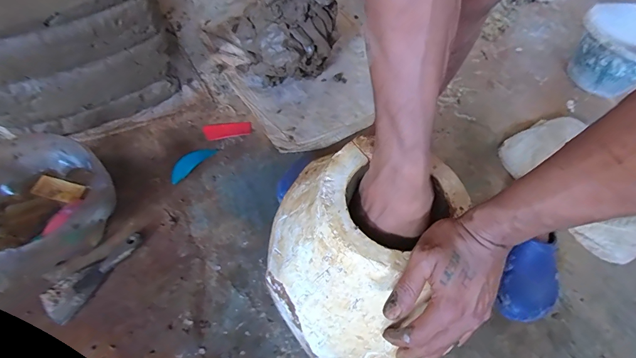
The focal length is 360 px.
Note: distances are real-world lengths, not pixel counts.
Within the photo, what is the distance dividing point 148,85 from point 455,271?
798mm

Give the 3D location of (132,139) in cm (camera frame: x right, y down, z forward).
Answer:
(-42.9, -9.1, 83.4)

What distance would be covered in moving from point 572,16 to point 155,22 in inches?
54.24

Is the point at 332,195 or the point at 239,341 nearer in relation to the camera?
the point at 332,195

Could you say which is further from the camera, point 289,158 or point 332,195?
point 289,158

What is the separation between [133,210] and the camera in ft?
2.385

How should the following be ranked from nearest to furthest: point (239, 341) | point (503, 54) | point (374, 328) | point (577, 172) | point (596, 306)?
point (577, 172) < point (374, 328) < point (239, 341) < point (596, 306) < point (503, 54)

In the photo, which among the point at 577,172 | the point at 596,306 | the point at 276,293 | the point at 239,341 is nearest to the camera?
the point at 577,172

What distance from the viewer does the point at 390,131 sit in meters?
0.331

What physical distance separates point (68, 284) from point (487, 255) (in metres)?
0.687

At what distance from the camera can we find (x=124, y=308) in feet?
2.059

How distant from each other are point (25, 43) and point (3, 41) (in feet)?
0.096

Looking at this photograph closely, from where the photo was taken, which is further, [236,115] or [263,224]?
[236,115]

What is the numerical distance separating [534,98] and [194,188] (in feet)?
3.013

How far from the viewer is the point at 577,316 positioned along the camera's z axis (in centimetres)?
67.1

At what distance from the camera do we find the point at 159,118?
0.872 m

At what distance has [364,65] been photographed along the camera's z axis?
1.012 metres

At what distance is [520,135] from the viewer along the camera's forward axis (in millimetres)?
876

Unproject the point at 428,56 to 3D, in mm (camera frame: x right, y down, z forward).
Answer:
(92, -102, 299)

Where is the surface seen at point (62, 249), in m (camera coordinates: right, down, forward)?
(-0.434, 0.119, 0.611)

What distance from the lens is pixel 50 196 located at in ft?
2.356

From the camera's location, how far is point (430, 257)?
0.324 m

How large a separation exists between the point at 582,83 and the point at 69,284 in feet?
4.325
